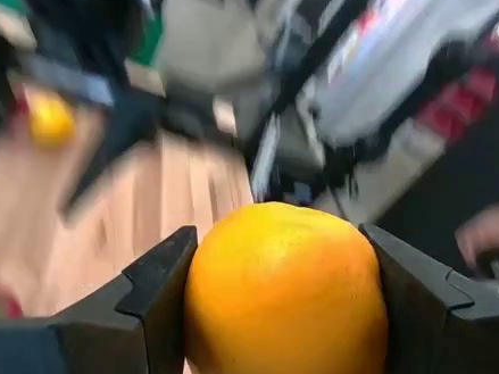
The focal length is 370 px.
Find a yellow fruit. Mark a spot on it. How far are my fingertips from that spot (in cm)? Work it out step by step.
Where the fingertips would meet: at (276, 246), depth ≈ 11.0 cm
Yellow fruit: at (287, 308), depth ≈ 7.4 cm
Forward = object depth - fingertip depth = 7.4 - 11.0 = -3.6 cm
Right of the fingertips ≈ -0.1 cm
Down from the fingertips ≈ 0.7 cm
Total distance = √(forward² + right² + down²) = √((-3.6)² + (-0.1)² + 0.7²) = 3.7 cm
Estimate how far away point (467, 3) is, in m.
2.33
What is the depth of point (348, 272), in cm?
7.9
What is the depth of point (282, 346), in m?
0.07
